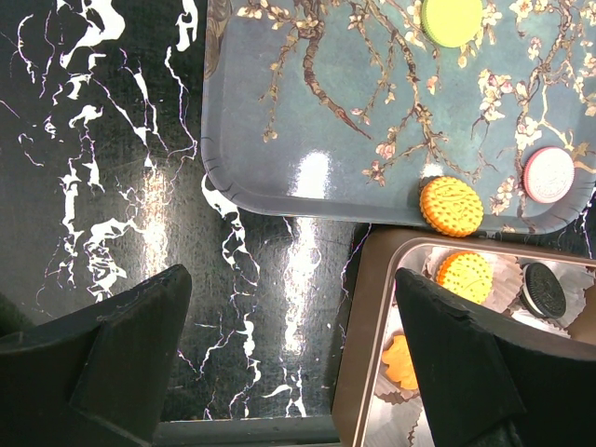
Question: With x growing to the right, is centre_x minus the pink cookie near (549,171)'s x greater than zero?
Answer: No.

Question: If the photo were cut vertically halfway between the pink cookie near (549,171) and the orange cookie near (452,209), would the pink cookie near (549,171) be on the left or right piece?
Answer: Right.

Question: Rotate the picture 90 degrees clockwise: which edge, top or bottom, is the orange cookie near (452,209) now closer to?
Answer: Bottom.

